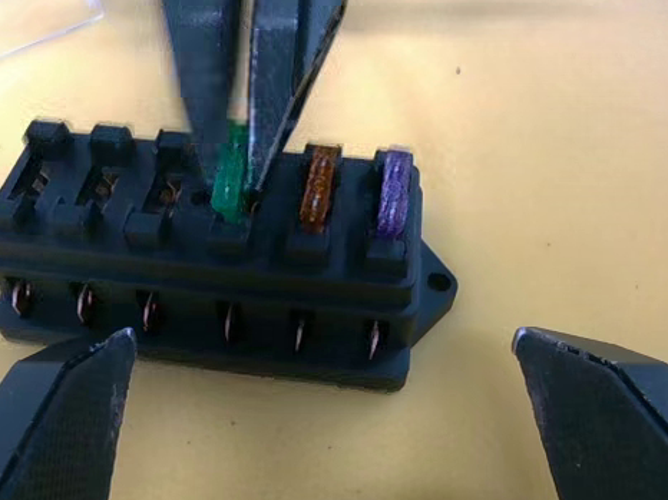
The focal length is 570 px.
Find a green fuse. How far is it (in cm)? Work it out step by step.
Position in the image: (230, 178)
Edges: (227, 221), (230, 122)
Size in pixels = sqrt((230 - 227)^2 + (221 - 122)^2) = 99 px
Real size: about 1.7 cm
Distance from the camera = focal length * real size / size in pixels = 570 * 1.7 / 99 = 9.8 cm
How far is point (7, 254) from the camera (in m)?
0.117
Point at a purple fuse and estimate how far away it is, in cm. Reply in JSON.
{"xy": [397, 161], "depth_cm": 10.8}
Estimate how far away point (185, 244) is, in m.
0.109
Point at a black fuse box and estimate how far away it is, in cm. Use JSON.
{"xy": [105, 238], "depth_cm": 11.3}
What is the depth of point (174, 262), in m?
0.108
